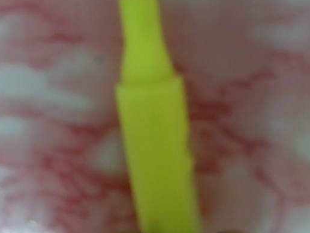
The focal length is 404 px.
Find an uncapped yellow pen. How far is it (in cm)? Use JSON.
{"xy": [159, 138], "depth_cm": 8.3}
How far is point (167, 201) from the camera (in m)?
0.08
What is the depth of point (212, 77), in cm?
9.8
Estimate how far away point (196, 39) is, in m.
0.10
